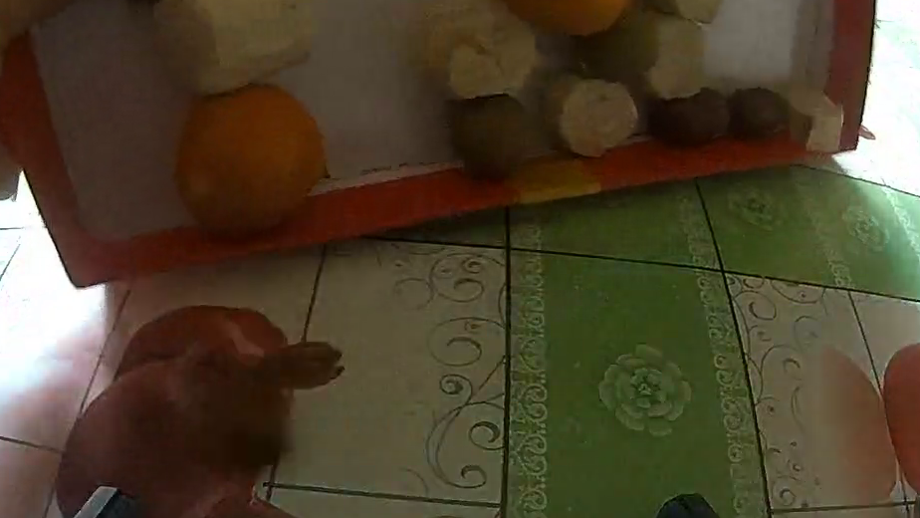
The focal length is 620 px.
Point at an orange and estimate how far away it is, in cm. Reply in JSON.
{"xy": [249, 158], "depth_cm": 12.5}
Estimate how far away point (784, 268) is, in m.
0.155
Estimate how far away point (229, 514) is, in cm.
11.6
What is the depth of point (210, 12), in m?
0.107
